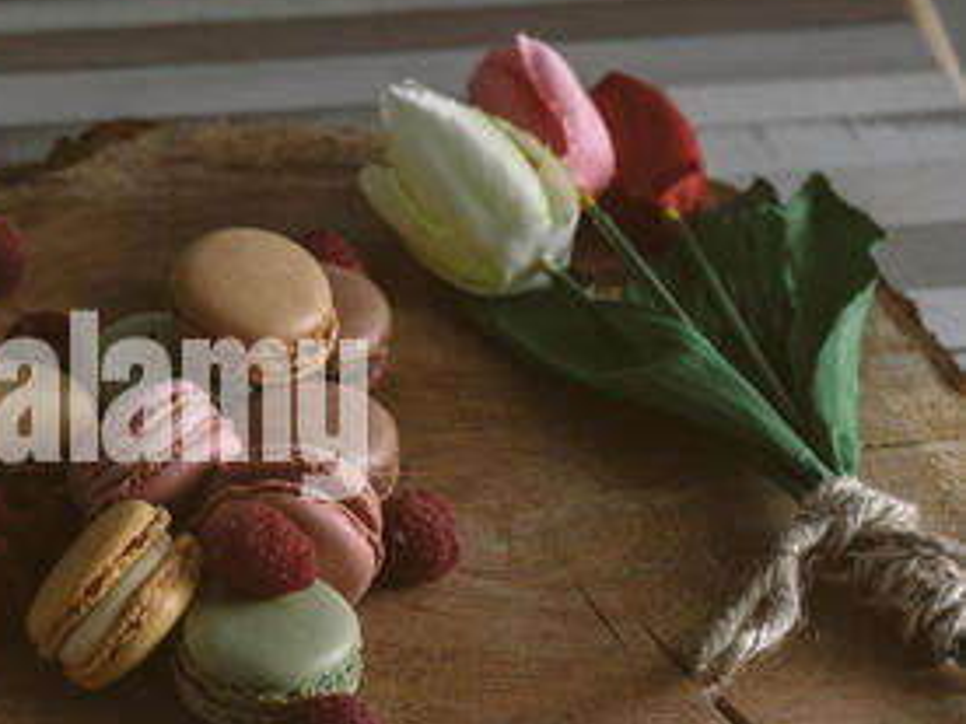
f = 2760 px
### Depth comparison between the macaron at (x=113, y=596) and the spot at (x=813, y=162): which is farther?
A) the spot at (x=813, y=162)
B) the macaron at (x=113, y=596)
A

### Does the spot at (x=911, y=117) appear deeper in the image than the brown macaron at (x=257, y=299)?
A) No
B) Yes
B

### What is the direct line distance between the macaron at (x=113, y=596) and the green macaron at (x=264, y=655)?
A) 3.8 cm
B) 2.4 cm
A

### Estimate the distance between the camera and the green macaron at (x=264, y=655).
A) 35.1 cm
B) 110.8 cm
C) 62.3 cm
C

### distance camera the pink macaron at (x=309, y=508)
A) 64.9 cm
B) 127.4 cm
A

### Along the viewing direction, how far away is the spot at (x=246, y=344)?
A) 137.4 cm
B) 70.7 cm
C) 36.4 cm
B

